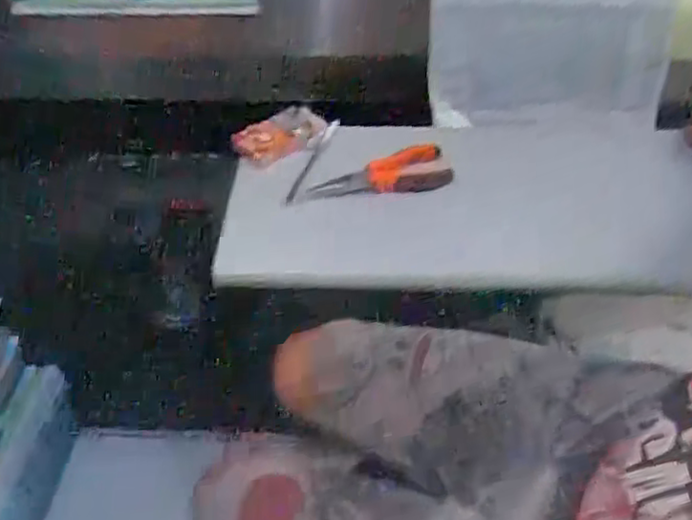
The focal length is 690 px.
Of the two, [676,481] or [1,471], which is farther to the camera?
[1,471]

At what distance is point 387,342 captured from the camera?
60.7 centimetres

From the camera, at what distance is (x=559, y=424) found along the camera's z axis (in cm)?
53.2

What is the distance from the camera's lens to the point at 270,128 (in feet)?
2.60

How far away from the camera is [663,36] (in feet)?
2.68

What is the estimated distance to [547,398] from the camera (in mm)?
543

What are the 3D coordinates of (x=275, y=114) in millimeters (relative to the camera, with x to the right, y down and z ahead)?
(-83, -173, 817)

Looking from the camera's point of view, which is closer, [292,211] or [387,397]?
[387,397]

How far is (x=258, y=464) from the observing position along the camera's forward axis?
1.888ft

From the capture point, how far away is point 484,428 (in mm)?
547

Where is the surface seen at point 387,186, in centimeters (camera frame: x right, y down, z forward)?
(4.5, -7.8, 73.8)

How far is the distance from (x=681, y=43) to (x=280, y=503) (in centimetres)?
69.9

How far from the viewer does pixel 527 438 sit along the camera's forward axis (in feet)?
1.75

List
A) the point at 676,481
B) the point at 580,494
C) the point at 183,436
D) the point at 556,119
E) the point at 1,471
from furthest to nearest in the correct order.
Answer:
1. the point at 183,436
2. the point at 1,471
3. the point at 556,119
4. the point at 580,494
5. the point at 676,481

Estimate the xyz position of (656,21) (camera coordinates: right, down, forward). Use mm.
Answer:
(367, -282, 813)

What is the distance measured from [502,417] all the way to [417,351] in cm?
9.1

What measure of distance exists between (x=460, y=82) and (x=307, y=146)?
229 millimetres

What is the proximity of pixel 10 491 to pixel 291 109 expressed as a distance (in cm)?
71.8

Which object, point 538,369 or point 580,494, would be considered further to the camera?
point 538,369

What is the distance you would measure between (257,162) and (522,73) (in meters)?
0.35

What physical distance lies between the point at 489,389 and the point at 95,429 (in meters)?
0.79

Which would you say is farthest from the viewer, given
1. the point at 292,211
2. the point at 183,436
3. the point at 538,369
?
the point at 183,436

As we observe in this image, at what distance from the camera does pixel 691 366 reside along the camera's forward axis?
52.9 cm
